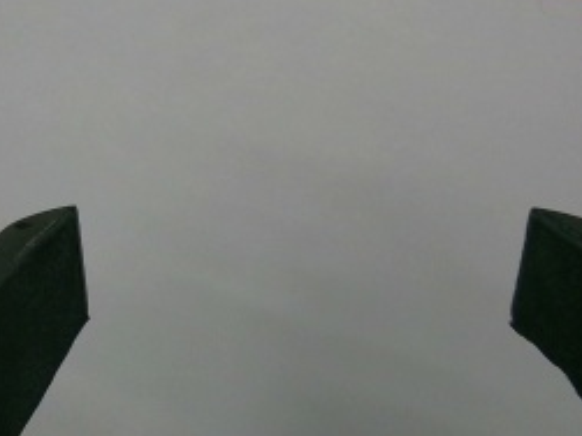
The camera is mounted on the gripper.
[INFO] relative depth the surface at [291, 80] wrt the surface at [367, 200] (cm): 3.8
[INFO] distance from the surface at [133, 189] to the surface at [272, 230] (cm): 5.3
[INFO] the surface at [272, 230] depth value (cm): 17.5
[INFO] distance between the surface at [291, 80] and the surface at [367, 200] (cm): 7.3
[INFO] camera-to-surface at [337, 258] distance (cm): 17.0
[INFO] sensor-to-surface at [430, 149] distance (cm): 20.5
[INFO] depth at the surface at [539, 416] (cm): 14.6
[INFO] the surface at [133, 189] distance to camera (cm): 18.0
